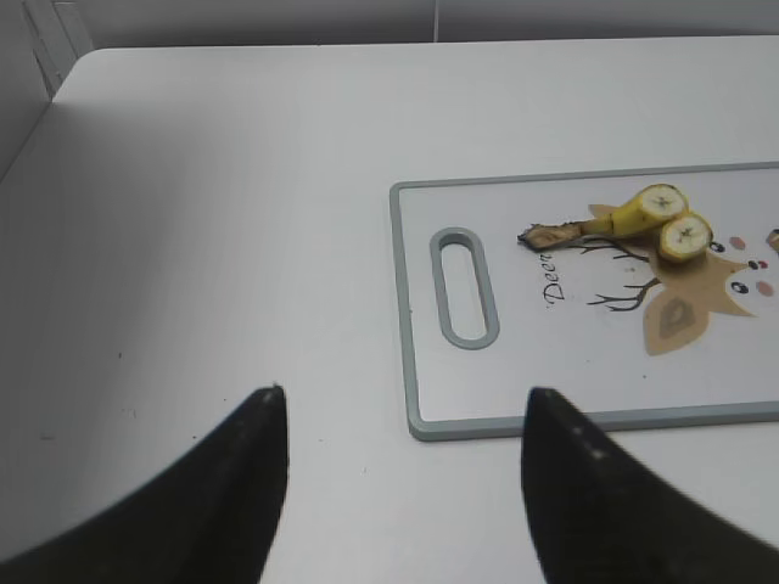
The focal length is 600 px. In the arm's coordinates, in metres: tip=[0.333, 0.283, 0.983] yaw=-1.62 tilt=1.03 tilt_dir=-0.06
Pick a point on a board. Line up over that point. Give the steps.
Board: at (419, 366)
Going straight down, the gripper lands: below the image
Offset right in the image ≈ 0.018 m
Offset up in the image ≈ 0.146 m
Image right, in the arm's axes = (cos(yaw), sin(yaw)) = (cos(-1.62), sin(-1.62)) = (-0.049, -0.999)
Image up, in the arm's axes = (-sin(yaw), cos(yaw)) = (0.999, -0.049)
Move = offset right * image right + offset up * image up = 0.018 * (-0.049, -0.999) + 0.146 * (0.999, -0.049) = (0.145, -0.025) m
New position = tip + move = (0.333, 0.283) + (0.145, -0.025) = (0.478, 0.258) m
Distance to move = sqrt(0.145^2 + (-0.025)^2) = 0.147 m
Lined up before the move (within 0.02 m)? 0.147 >= 0.02, so no
